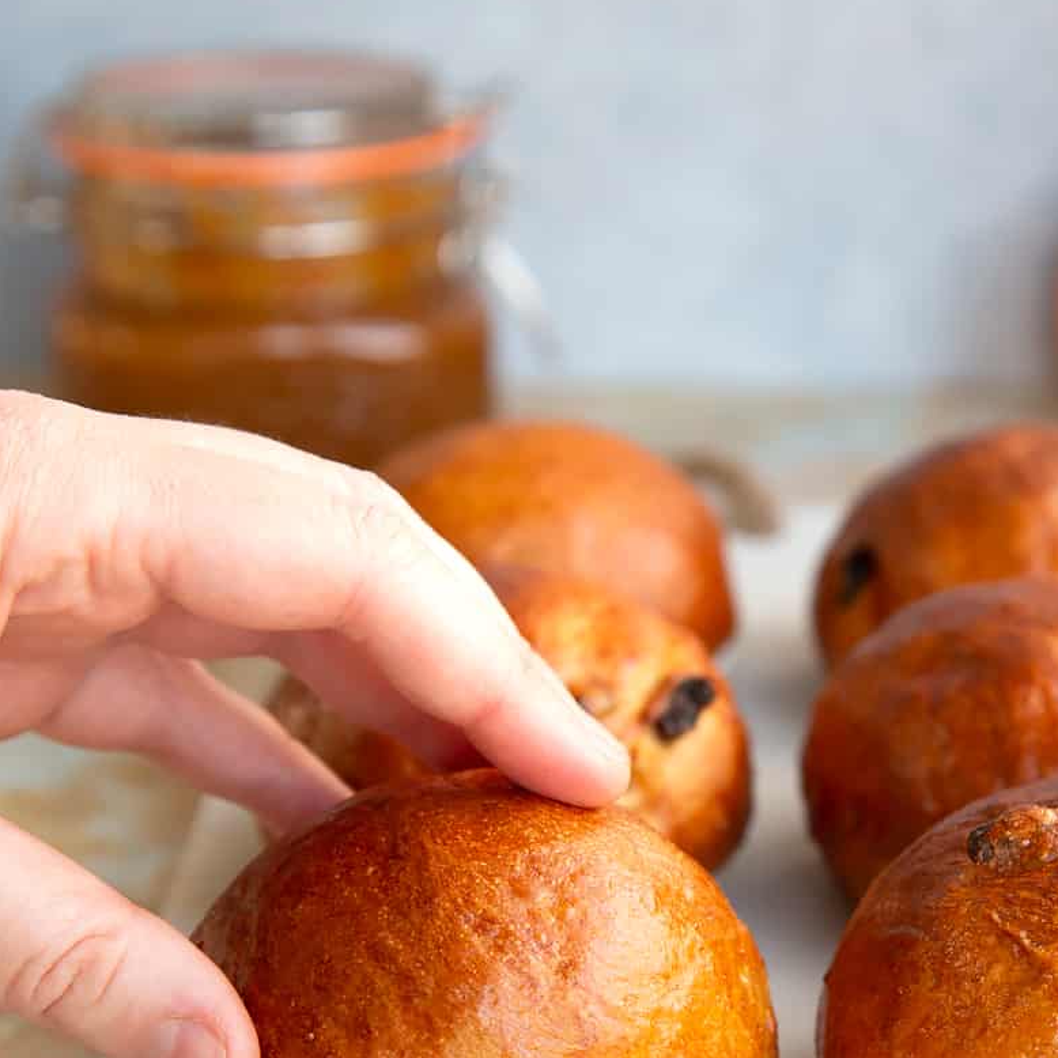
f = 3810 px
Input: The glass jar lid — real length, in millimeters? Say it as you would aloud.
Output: ninety-three millimetres
